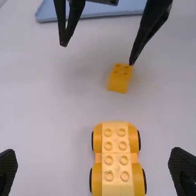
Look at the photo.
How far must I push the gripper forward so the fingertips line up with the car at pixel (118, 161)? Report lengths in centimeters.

approx. 5 cm

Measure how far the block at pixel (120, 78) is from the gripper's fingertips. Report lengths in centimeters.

approx. 19 cm

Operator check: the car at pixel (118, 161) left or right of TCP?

right

